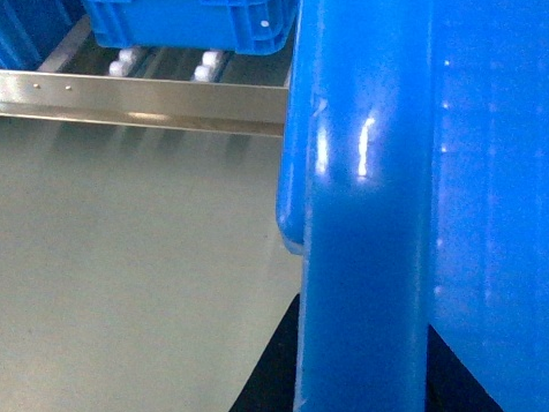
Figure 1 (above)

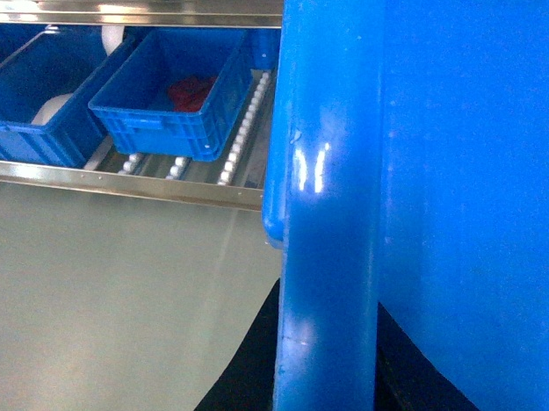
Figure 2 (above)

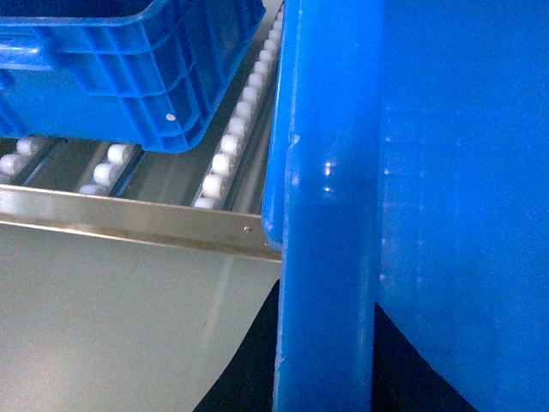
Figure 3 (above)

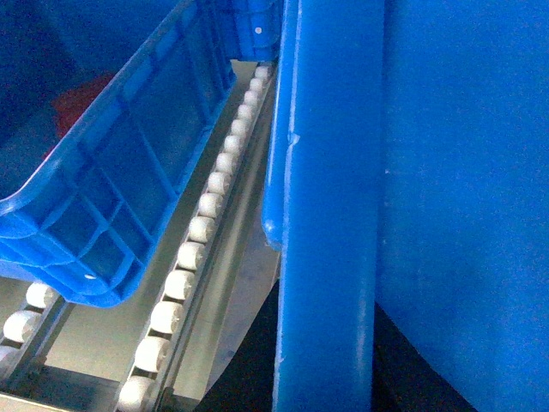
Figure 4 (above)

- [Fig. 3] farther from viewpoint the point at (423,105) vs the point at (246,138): point at (246,138)
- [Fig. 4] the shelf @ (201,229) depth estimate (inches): 15.4
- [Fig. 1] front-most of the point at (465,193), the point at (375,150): point at (375,150)
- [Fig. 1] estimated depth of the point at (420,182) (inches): 2.5
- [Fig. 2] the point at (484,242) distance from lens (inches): 8.1
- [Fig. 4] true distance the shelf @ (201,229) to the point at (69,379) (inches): 7.8
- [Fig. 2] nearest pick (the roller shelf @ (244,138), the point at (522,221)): point at (522,221)
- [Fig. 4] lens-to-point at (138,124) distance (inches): 12.9
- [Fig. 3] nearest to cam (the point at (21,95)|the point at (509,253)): point at (509,253)
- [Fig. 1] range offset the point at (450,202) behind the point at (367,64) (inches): 6.1
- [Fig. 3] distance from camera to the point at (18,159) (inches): 17.3
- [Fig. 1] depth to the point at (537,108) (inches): 8.3
